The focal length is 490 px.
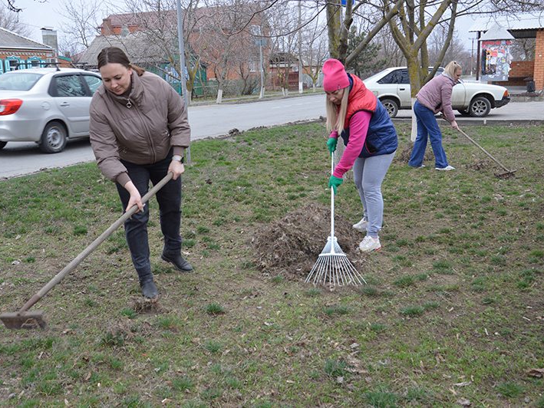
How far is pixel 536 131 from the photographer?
11.6 metres

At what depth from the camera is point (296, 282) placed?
14.1 ft

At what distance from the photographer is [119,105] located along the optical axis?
353cm

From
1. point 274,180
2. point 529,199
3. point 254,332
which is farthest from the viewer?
point 274,180

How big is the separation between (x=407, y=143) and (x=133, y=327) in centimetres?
842

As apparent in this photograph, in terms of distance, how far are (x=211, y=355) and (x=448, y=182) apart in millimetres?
5361

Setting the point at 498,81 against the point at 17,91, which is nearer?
the point at 17,91

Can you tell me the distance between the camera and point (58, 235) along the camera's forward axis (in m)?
5.39

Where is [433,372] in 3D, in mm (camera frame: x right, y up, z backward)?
(970, -1010, -2984)

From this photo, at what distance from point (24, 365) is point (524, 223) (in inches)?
200

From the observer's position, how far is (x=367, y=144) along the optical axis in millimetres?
4741

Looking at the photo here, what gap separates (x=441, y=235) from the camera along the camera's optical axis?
537 centimetres

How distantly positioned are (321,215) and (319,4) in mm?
3224

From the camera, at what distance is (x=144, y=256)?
3880 mm

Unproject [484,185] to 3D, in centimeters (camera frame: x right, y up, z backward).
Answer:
(304, 27, -714)

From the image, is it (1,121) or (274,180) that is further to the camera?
(1,121)

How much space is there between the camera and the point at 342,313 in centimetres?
372

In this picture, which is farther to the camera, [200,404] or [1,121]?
[1,121]

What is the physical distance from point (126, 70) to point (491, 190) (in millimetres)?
5337

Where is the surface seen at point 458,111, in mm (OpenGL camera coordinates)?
(6288, 3121, -16803)

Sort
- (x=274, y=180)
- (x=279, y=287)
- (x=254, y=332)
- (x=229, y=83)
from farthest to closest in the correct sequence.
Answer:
(x=229, y=83)
(x=274, y=180)
(x=279, y=287)
(x=254, y=332)

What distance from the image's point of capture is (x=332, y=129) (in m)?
4.80

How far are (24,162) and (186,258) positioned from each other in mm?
5582
